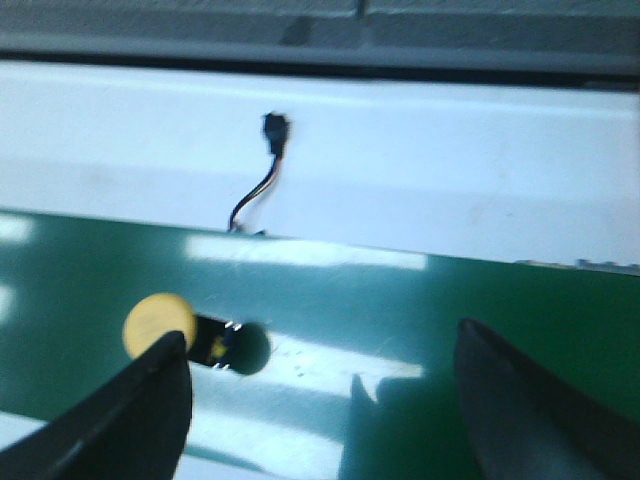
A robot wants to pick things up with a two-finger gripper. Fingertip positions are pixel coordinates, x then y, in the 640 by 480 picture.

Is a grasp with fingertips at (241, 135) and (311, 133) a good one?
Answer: Yes

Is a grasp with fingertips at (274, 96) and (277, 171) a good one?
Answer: No

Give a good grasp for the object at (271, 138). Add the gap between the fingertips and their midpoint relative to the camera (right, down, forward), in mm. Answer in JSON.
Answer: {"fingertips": [[253, 132], [298, 133]], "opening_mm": 41, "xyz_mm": [-42, -84, 427]}

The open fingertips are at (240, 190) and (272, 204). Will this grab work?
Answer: Yes

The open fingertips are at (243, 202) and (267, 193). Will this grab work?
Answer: No

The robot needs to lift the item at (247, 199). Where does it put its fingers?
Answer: [[245, 188], [269, 205]]

